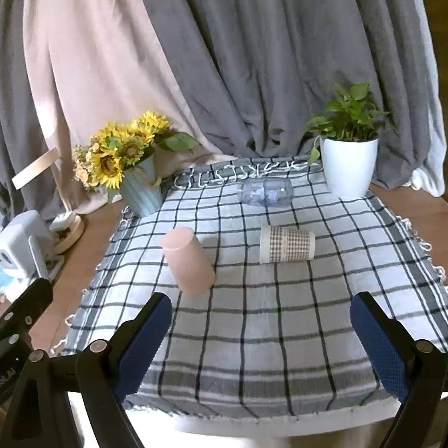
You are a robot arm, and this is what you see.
the houndstooth paper cup how wide
No need to be exact.
Answer: roughly 0.06 metres
I want the one farther from the camera, the cloth at <269, 343> or the houndstooth paper cup.
Answer: It would be the houndstooth paper cup.
Please tell me the depth of the sunflower vase at <140, 189> as seen from the camera. No need to be exact.
Answer: About 0.59 metres from the camera.
How long is the houndstooth paper cup physically? No need to be exact.
Answer: I'd say 0.09 metres.
